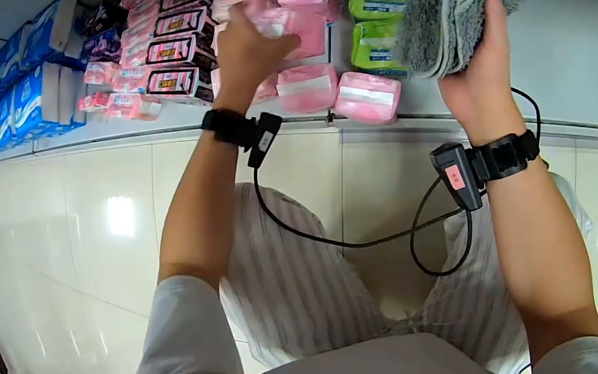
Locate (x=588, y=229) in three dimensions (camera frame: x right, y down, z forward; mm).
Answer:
(374, 55, 290)

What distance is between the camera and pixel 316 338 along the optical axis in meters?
0.413

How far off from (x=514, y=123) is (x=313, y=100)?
30.0cm

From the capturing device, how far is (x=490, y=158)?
262 millimetres

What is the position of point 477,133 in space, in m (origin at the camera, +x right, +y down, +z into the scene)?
(0.167, -0.052, 0.267)

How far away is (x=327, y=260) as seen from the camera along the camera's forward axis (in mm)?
441

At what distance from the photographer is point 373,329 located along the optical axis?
464mm

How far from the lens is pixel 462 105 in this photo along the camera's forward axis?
0.272 m

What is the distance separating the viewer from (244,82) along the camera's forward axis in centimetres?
36.3

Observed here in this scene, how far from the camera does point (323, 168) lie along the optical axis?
785mm

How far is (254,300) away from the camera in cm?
39.8

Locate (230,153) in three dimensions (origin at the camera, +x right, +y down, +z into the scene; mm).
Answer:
(-83, -39, 376)

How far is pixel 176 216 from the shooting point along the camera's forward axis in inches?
14.00
